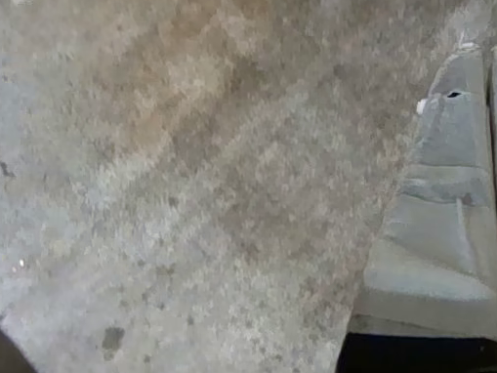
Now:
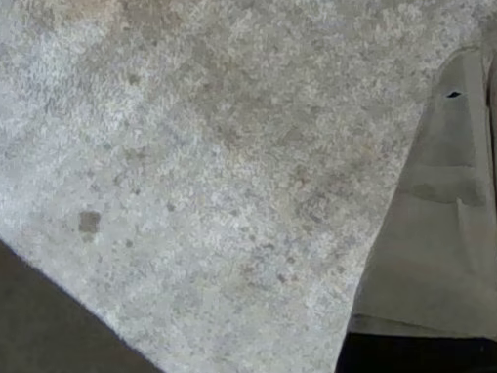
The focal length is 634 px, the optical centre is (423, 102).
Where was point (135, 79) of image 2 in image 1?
[174, 202]
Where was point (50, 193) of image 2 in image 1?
[81, 310]
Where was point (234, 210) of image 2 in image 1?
[248, 321]
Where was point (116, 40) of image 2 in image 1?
[163, 169]
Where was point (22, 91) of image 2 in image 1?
[75, 214]
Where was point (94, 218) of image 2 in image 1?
[118, 334]
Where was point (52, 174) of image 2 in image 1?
[87, 291]
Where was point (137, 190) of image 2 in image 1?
[162, 305]
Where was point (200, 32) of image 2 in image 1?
[234, 161]
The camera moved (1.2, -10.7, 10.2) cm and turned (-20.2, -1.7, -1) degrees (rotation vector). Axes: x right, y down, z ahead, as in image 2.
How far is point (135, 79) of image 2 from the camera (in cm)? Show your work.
In image 1: (174, 202)
Lens distortion: small
Without the rotation = (174, 202) rotated by (20.2, 1.7, 1) degrees = (194, -28)
Shift in y = -28 − 79 = -107 px
Pixels from centre = -28 − 102 = -130 px
Depth = (focal length × move down − pixels from centre × move ahead) ÷ shift = (634 × (-10.7) − (-130) × 10.2) ÷ (-107) = (-6783.8 − (-1326)) ÷ (-107) = -5457.8 ÷ (-107) = 51.0 cm
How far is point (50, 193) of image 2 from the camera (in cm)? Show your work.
In image 1: (81, 310)
Lens distortion: small
Without the rotation = (81, 310) rotated by (20.2, 1.7, 1) degrees = (119, 73)
Shift in y = 73 − 193 = -120 px
Pixels from centre = 73 − 102 = -29 px
Depth = (focal length × move down − pixels from centre × move ahead) ÷ shift = (634 × (-10.7) − (-29) × 10.2) ÷ (-120) = (-6783.8 − (-295.8)) ÷ (-120) = -6488 ÷ (-120) = 54.1 cm
